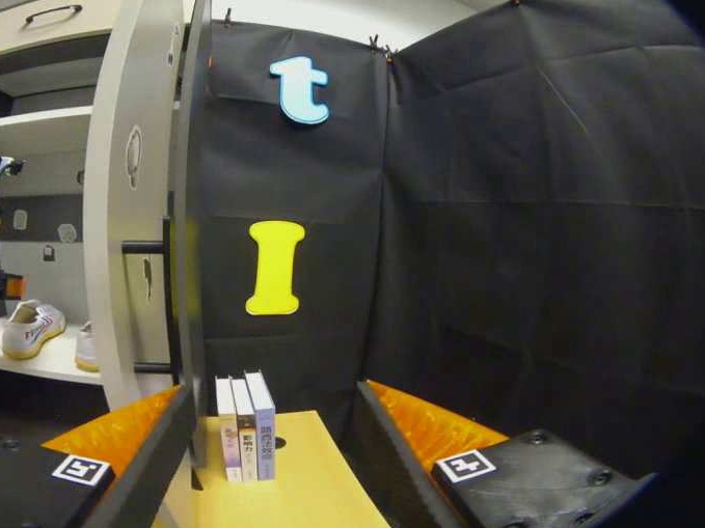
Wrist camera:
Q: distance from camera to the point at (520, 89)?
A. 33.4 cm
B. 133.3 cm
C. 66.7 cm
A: C
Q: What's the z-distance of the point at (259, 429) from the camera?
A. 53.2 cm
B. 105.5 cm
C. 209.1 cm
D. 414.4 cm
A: A
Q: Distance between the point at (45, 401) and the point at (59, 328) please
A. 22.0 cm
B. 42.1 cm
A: A
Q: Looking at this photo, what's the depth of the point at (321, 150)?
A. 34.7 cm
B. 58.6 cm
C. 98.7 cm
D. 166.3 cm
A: C
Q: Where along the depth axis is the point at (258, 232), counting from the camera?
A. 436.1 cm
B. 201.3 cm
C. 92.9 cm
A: C
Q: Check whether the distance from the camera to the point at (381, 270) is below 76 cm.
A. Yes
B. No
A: B
